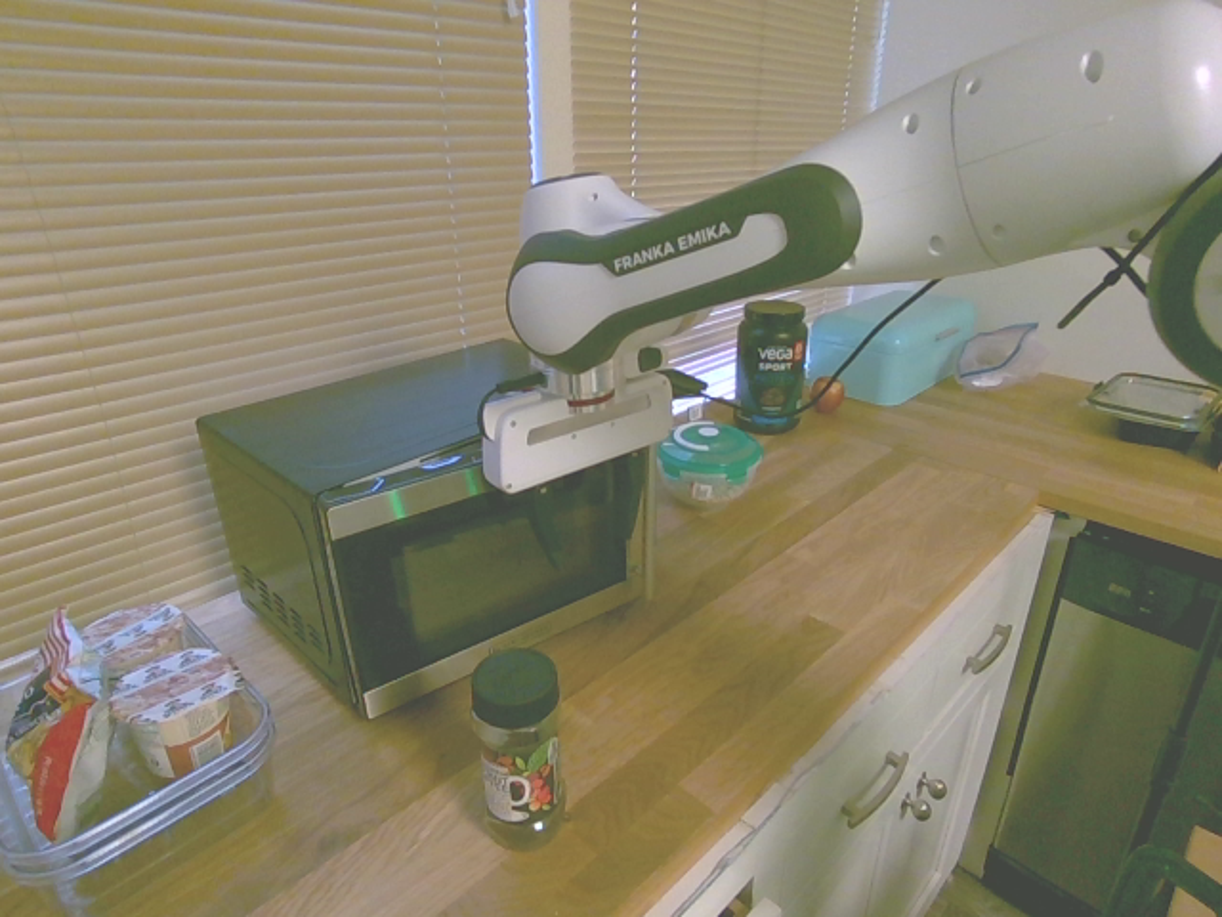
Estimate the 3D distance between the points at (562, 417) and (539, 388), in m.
0.033
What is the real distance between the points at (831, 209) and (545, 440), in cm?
33.8
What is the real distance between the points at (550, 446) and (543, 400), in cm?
4.3
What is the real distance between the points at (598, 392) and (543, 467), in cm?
8.3
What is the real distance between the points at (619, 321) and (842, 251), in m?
0.145
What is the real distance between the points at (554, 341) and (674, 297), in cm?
9.6
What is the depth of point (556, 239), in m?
0.510
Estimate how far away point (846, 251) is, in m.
0.415
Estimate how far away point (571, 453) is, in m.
0.693
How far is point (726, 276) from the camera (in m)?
0.445
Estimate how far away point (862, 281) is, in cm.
44.3
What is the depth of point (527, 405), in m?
0.652
